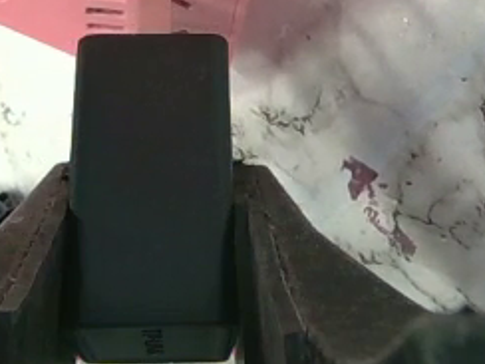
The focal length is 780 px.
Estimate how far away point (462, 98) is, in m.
0.158
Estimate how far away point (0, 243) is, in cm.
10.2
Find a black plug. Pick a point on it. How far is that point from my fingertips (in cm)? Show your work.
Where the fingertips would meet: pixel (172, 181), depth: about 14.9 cm
Black plug: pixel (152, 136), depth: about 12.4 cm
Forward = object depth - fingertip depth = 12.4 - 14.9 = -2.5 cm
Right of the fingertips: about -0.2 cm
Down from the fingertips: about -1.0 cm
Distance = sqrt(forward^2 + right^2 + down^2) = sqrt((-2.5)^2 + (-0.2)^2 + (-1.0)^2) = 2.7 cm
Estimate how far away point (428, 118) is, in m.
0.164
